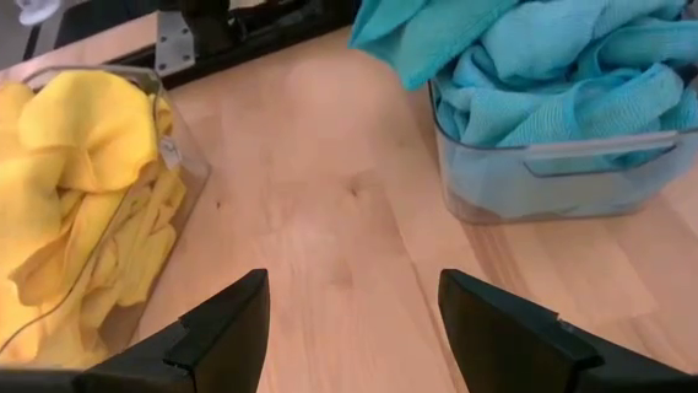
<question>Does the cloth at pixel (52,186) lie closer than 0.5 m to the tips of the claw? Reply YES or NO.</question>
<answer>YES</answer>
